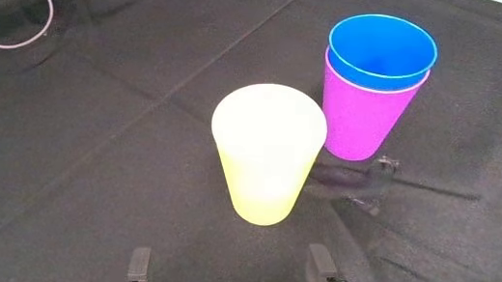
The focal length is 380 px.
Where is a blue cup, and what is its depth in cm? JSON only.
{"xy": [380, 53], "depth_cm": 27.0}
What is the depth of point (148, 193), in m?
0.29
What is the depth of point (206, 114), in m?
0.34
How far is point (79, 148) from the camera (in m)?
0.32
